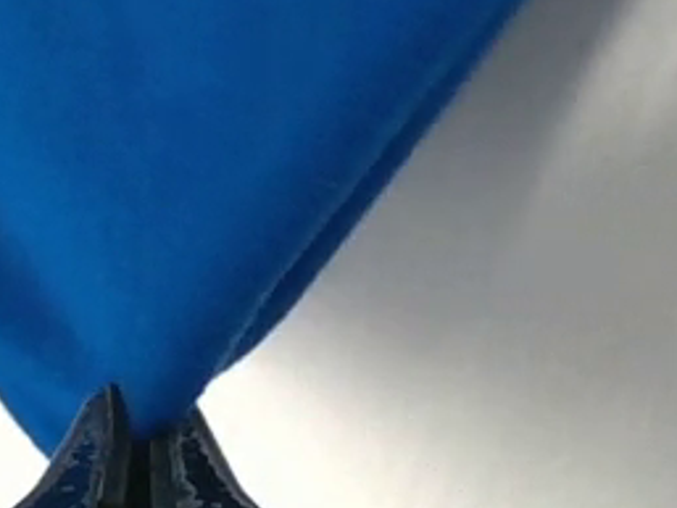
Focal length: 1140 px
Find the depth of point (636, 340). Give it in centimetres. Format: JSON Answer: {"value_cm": 16}
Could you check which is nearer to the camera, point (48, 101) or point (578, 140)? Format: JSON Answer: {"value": "point (578, 140)"}
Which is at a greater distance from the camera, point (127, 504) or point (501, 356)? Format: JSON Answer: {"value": "point (501, 356)"}
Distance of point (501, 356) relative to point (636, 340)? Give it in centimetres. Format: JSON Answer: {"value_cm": 2}
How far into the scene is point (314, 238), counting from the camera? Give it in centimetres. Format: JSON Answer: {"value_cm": 17}
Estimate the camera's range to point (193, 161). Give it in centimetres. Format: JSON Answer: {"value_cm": 17}
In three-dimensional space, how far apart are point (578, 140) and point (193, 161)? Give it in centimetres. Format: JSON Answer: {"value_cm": 6}
